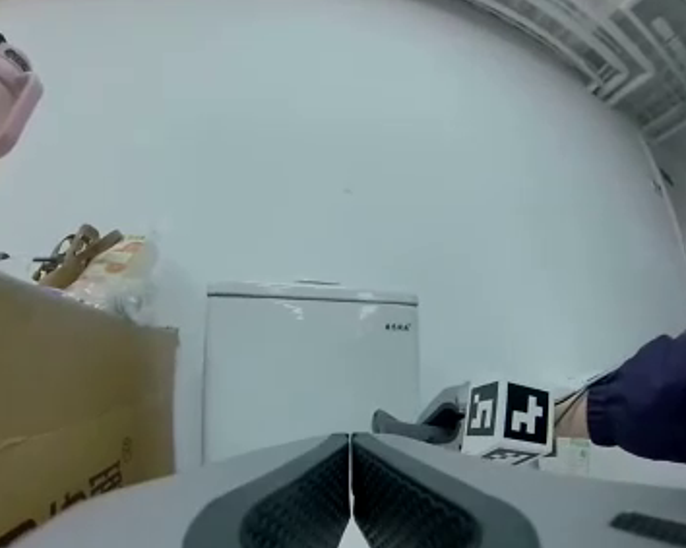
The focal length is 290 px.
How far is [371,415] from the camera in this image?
425 mm

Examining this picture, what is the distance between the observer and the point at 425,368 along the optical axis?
2.296 feet

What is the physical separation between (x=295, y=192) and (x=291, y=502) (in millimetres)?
742

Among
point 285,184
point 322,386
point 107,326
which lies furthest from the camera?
point 285,184

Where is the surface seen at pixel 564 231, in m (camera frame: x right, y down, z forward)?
(0.908, -0.189, 1.025)

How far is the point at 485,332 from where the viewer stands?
30.73 inches

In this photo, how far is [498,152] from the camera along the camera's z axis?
1041 millimetres

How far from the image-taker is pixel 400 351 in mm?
469

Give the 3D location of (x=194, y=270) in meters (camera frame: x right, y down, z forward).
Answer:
(-0.336, -0.012, 0.624)

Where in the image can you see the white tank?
(307,368)

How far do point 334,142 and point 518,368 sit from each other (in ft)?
2.888

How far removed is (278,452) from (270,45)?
123.4 centimetres

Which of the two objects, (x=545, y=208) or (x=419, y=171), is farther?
(x=545, y=208)

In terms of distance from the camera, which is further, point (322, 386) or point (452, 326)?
point (452, 326)

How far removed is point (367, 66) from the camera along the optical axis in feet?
3.251

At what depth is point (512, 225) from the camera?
3.071ft

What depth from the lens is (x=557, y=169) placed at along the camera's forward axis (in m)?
1.143

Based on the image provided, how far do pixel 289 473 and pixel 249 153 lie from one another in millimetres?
812
